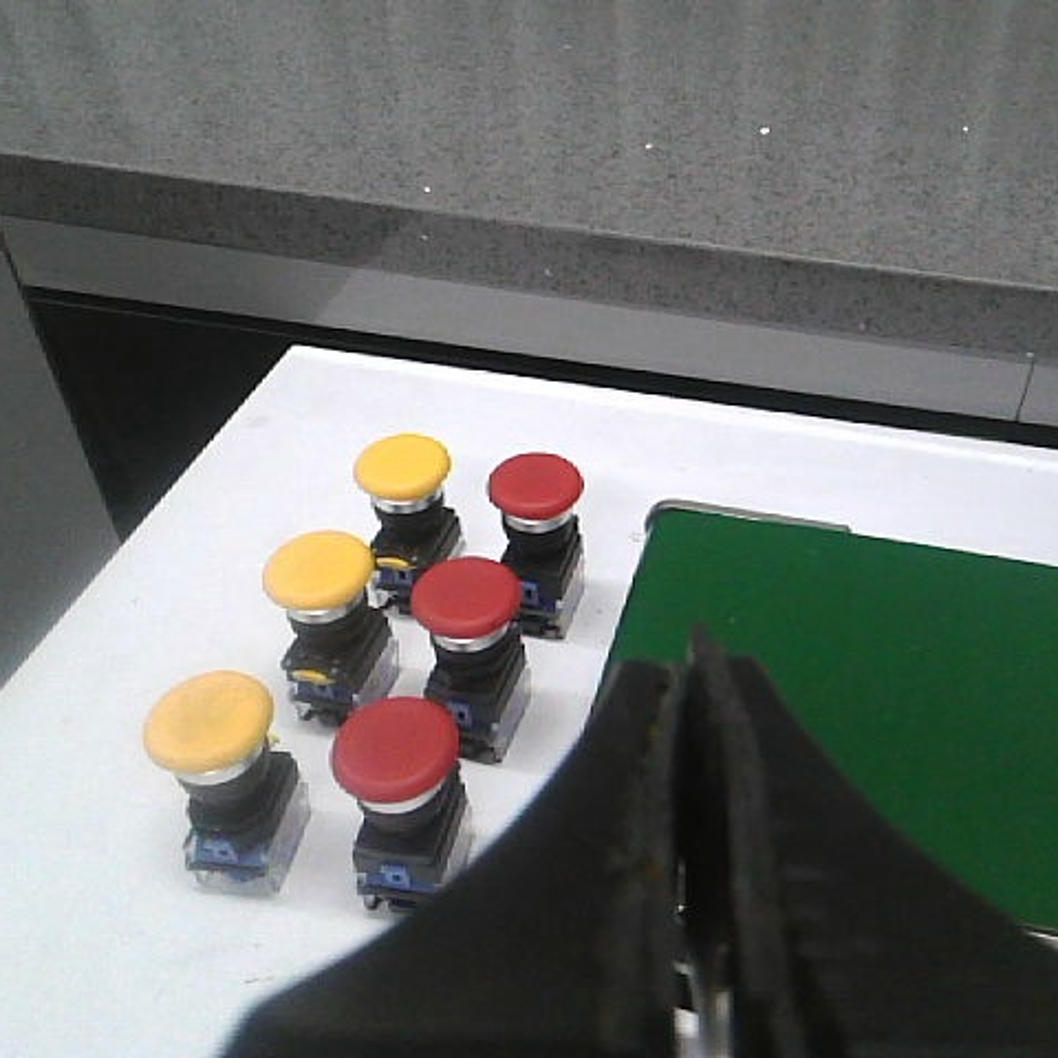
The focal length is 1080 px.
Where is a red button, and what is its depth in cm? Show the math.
Pixel: (400, 748)
Opposite edges: (331, 750), (457, 750)
Size in the image = 457 - 331 = 126 px
Real size: about 3.8 cm
Depth = focal length * real size / size in the image = 1080 * 3.8 / 126 = 32.6 cm
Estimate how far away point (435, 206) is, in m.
0.564
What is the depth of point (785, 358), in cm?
58.7
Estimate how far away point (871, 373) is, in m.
0.583
